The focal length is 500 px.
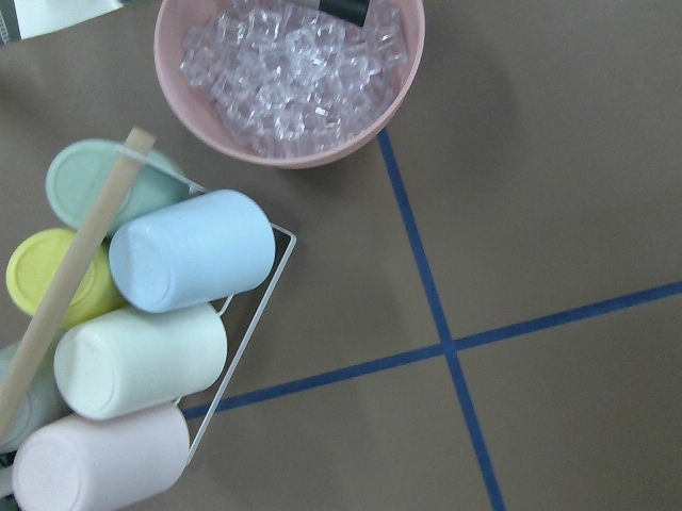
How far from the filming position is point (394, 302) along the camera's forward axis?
41.7cm

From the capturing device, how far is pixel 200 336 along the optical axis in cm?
32.3

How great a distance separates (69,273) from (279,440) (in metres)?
0.228

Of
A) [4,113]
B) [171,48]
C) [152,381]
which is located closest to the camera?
[152,381]

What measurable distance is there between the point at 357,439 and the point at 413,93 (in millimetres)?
300

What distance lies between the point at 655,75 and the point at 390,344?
314 millimetres

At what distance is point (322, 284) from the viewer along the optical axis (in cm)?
42.7

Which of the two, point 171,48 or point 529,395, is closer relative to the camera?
point 171,48

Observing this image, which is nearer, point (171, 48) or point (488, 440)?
point (171, 48)

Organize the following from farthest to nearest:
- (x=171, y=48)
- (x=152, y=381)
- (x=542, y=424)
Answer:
1. (x=542, y=424)
2. (x=171, y=48)
3. (x=152, y=381)

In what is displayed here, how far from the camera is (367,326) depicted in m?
0.418

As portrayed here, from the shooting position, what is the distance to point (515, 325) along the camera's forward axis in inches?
15.88

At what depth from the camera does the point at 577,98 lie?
416 millimetres

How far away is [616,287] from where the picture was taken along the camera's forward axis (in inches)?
15.60

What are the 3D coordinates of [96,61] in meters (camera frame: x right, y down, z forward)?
(-0.236, -0.190, 0.476)

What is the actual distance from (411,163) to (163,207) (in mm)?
213

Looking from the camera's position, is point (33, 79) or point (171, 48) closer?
point (171, 48)

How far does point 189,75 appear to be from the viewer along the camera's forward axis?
1.235 ft

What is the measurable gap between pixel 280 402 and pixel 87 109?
0.331 meters

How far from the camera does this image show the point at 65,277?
0.891 feet

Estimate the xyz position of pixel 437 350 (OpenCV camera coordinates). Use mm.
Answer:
(79, 76, 409)

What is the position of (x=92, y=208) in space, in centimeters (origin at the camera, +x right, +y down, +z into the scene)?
(-13.7, -2.8, 27.3)

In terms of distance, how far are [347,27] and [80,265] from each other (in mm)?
255
